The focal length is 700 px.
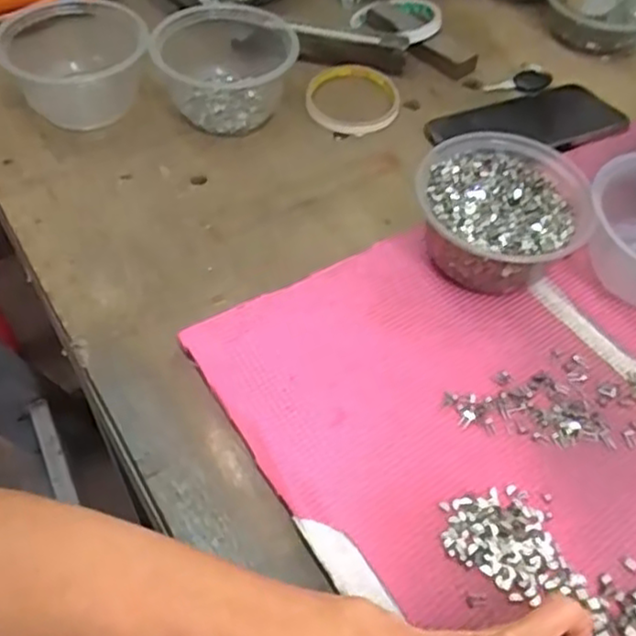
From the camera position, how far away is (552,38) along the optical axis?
698 mm

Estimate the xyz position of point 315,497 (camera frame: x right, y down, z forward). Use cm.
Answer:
(-0.1, 9.8, 38.6)

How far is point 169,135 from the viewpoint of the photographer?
0.578 metres

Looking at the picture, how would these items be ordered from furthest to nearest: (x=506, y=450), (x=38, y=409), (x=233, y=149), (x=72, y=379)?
(x=72, y=379)
(x=38, y=409)
(x=233, y=149)
(x=506, y=450)

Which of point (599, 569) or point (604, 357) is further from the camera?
point (604, 357)

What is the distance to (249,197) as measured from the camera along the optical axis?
0.531 m

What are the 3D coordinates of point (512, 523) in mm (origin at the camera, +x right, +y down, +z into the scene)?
(104, 110, 378)

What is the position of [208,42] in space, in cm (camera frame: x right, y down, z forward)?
(-9.6, -24.1, 61.2)

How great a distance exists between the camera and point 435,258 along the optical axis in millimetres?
475

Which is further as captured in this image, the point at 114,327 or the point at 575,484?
the point at 114,327

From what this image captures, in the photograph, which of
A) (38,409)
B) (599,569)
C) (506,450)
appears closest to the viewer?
(599,569)

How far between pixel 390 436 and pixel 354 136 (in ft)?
0.940

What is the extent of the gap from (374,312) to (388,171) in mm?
154

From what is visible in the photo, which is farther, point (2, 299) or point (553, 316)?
point (2, 299)

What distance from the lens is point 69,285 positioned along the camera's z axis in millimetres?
475

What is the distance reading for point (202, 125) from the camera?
581mm

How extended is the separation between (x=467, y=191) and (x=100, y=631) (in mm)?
331

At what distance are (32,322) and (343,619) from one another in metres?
1.109

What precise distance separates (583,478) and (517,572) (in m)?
0.071

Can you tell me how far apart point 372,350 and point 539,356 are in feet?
0.351

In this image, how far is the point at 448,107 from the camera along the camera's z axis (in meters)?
0.627

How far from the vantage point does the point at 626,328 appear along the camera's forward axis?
467 mm

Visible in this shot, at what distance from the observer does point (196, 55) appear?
23.59 inches
